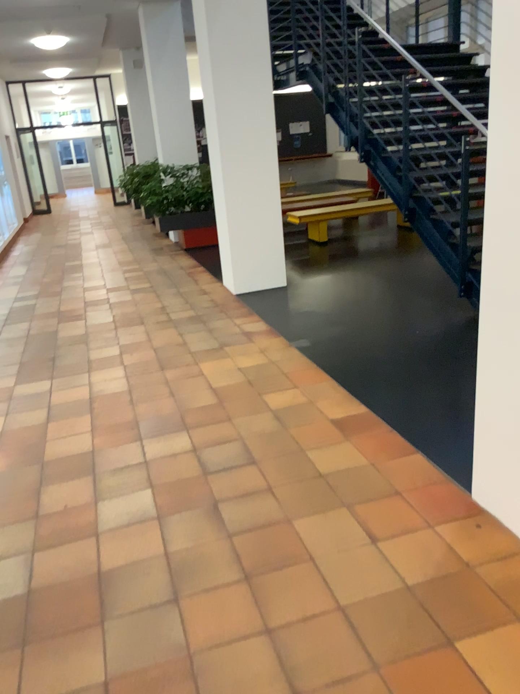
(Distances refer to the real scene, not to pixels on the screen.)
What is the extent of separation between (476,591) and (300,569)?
0.60m

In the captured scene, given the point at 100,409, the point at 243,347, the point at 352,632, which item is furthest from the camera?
the point at 243,347

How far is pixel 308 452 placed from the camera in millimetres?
2824

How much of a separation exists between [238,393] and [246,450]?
2.39 feet

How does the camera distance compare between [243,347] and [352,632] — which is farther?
[243,347]

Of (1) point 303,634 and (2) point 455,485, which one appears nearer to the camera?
(1) point 303,634

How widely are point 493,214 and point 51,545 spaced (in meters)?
2.09

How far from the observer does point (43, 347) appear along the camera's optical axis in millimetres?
4824

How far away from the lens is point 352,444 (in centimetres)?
287

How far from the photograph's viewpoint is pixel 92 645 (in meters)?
1.82

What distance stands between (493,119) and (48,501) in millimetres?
2392

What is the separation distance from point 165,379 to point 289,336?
1116mm

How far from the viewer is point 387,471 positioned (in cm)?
262

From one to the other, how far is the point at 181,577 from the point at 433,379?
81.1 inches

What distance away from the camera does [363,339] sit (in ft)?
14.1

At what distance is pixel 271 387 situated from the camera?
362 centimetres

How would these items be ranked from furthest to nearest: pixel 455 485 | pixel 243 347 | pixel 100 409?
pixel 243 347
pixel 100 409
pixel 455 485

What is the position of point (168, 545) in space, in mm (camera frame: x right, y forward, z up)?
(-358, 2258, -809)

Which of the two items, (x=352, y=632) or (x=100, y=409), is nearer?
(x=352, y=632)

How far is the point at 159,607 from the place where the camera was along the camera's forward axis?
76.9 inches

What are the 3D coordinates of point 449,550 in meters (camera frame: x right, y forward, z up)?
(0.70, 2.11, -0.77)

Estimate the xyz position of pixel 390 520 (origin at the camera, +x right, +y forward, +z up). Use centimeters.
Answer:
(53, 230, -72)

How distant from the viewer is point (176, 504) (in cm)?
251
